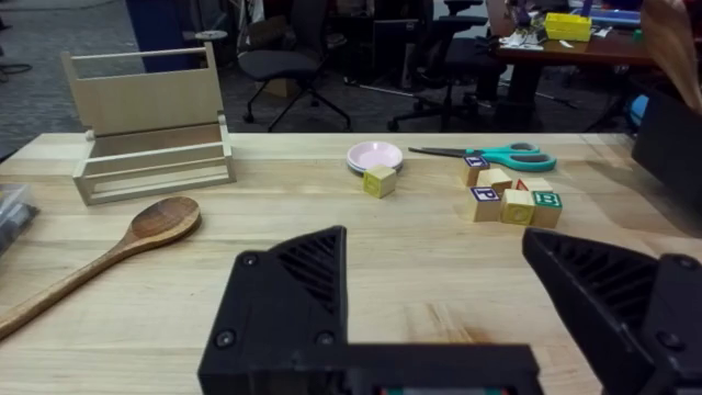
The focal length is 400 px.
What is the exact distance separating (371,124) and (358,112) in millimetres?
231

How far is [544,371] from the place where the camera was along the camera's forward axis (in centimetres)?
31.6

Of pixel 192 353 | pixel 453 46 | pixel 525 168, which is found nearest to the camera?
pixel 192 353

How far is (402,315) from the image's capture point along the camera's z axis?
0.361 meters

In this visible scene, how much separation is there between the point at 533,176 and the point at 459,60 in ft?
5.815

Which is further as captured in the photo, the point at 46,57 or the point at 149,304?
the point at 46,57

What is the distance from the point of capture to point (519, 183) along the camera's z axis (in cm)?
49.3

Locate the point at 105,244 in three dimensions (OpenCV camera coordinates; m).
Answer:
(-0.267, 0.047, 0.440)

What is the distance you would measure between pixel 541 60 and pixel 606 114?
3.243 feet

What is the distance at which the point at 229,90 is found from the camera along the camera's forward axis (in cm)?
323.5

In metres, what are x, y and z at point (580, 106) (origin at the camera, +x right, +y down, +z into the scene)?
(1.752, -0.711, 3.002)

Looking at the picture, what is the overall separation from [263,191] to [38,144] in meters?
0.401

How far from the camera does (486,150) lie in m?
0.595

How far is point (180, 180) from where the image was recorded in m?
0.533

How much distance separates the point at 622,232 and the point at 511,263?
15.4 cm

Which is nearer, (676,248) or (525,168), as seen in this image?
(676,248)

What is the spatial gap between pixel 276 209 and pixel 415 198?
176 mm

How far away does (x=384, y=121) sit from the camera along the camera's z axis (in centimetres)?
274.7

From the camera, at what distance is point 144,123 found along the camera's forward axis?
56.7 cm

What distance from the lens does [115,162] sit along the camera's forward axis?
515mm

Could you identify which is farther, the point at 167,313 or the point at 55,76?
the point at 55,76

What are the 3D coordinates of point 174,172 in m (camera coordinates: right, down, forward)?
(-0.237, -0.039, 0.548)

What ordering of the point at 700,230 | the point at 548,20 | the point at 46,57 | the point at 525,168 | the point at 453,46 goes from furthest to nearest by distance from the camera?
the point at 46,57, the point at 453,46, the point at 548,20, the point at 525,168, the point at 700,230
